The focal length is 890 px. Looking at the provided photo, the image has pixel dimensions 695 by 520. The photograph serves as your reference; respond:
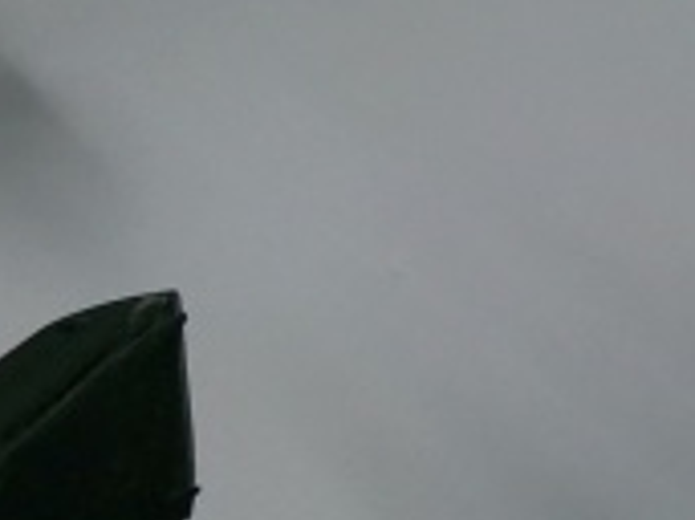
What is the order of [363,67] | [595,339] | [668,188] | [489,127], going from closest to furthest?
[595,339] → [668,188] → [489,127] → [363,67]

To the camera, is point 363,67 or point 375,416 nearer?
point 375,416

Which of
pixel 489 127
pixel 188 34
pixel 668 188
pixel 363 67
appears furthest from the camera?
pixel 188 34

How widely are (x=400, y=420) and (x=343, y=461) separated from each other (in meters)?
0.019

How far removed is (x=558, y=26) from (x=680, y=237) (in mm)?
119

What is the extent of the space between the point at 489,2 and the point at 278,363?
18.1cm

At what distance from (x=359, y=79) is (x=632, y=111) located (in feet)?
0.357

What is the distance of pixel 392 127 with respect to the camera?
33.1 centimetres

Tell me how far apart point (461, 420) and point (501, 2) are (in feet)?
0.633

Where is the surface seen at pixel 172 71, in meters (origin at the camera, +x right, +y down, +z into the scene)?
(-0.070, -0.079, 0.388)

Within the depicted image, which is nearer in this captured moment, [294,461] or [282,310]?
[294,461]

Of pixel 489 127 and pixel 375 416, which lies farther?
pixel 489 127

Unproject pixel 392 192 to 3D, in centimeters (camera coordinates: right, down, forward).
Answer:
(1.7, -2.3, 31.0)

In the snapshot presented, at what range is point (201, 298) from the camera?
304 mm

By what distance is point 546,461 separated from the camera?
0.232 metres

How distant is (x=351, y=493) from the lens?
24.3 centimetres

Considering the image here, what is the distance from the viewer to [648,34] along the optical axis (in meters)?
0.326

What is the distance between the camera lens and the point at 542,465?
23.2cm

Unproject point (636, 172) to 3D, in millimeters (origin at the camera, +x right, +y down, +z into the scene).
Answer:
(97, -29, 285)

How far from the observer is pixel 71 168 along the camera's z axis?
36.5 cm

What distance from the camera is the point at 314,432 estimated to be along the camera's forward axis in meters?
0.259

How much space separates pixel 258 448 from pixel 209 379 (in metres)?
0.031

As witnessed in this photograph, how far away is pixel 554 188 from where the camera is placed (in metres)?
0.291
